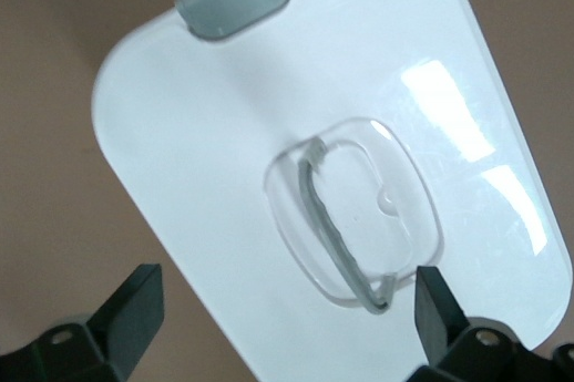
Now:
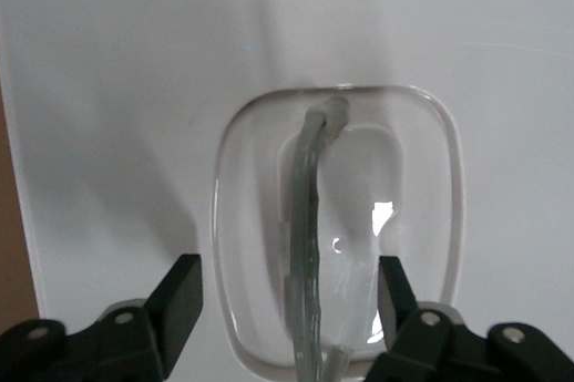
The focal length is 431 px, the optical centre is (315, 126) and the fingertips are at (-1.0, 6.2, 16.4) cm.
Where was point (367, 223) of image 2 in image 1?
[368, 199]
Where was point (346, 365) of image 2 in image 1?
[396, 283]
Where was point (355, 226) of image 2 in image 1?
[362, 204]
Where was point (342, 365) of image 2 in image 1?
[393, 284]
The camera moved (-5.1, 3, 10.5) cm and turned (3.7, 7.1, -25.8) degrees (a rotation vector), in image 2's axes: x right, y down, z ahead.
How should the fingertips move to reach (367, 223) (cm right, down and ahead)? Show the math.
Match in image 1: (368, 199)
Lens distortion: small
Corrected for the turn = (368, 199) rotated by (-3.7, -7.1, 25.8) degrees = (273, 231)
Disparity in x = 273 - 367 = -94 px
Pixels from centre = 273 - 315 = -42 px
Depth = (focal length * move right - pixels from centre * move ahead) / disparity = (431 * (-5.1) - (-42) * 10.5) / (-94) = (-2198.1 - (-441)) / (-94) = -1757.1 / (-94) = 18.7 cm
Right of the camera = (x - centre x) * depth / focal length = (367 - 315) * 18.7 / 431 = 2.3 cm
Down from the camera = (y - centre y) * depth / focal length = (223 - 126) * 18.7 / 431 = 4.2 cm
Offset = (right, down, depth) - fingertips = (2.3, 4.2, 18.7) - (-1.0, 6.2, 16.4) = (3.3, -2.0, 2.3) cm
Between the fingers? no
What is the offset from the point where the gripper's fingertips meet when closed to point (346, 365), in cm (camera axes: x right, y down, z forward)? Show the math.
Match in image 1: (396, 283)
Lens distortion: small
Corrected for the turn = (396, 283) rotated by (-3.7, -7.1, 25.8) degrees = (261, 322)
Disparity in x = 261 - 346 = -85 px
Pixels from centre = 261 - 315 = -54 px
Depth = (focal length * move right - pixels from centre * move ahead) / disparity = (431 * (-5.1) - (-54) * 10.5) / (-85) = (-2198.1 - (-567)) / (-85) = -1631.1 / (-85) = 19.2 cm
Right of the camera ≈ 1.4 cm
Down from the camera ≈ 10.8 cm
Offset = (right, down, depth) - fingertips = (1.4, 10.8, 19.2) - (-1.0, 6.2, 16.4) = (2.4, 4.6, 2.8) cm
Between the fingers? no
